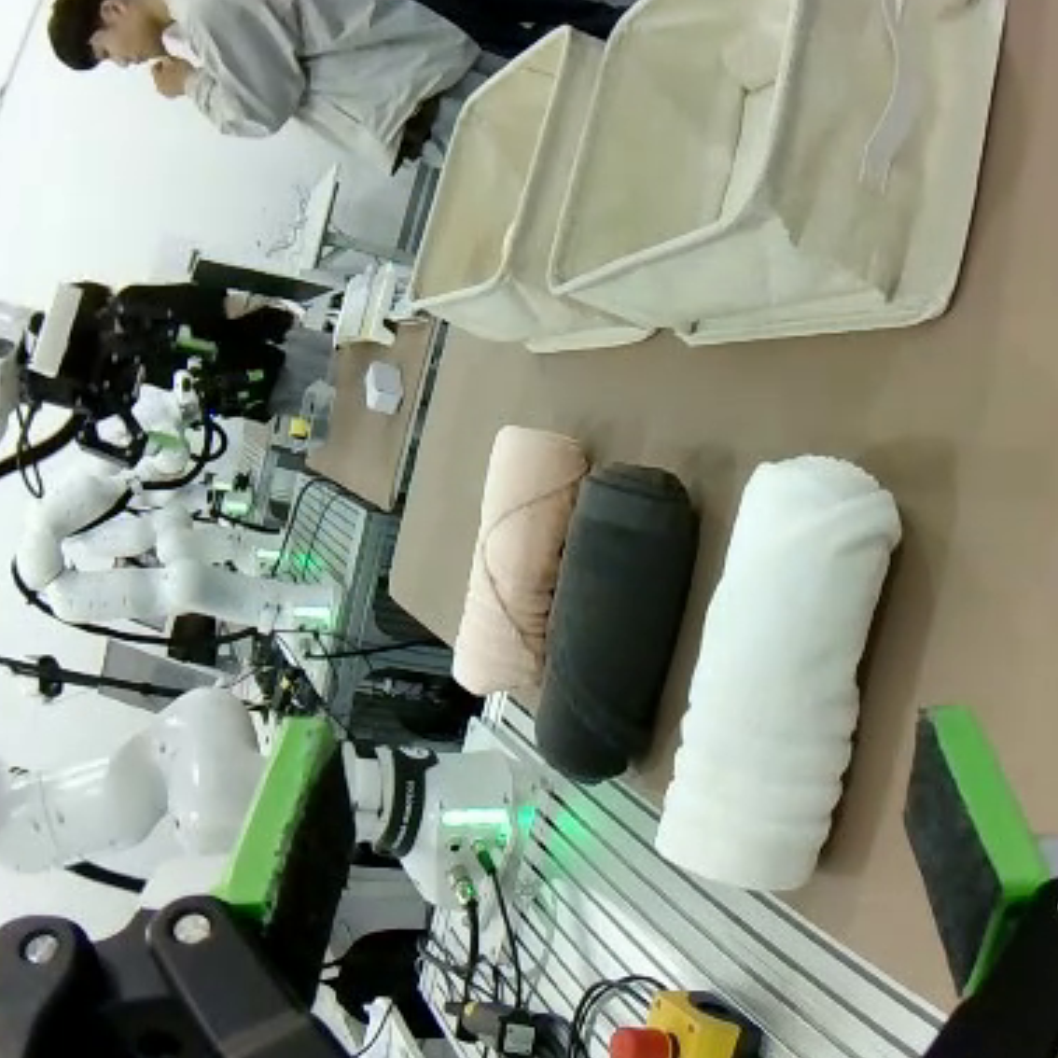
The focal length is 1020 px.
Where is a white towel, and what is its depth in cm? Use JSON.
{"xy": [818, 530], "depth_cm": 47.2}
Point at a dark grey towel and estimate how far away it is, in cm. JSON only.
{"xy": [631, 538], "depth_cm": 63.2}
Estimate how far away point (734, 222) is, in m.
0.464
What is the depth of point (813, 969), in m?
0.675
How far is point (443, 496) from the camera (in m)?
1.158
